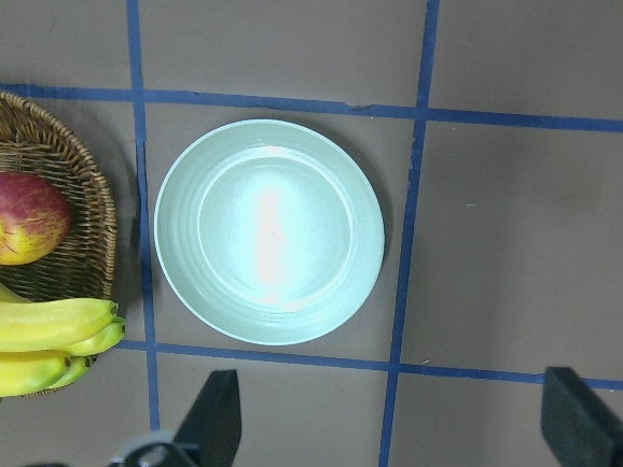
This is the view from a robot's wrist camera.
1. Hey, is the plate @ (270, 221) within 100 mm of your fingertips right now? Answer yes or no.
no
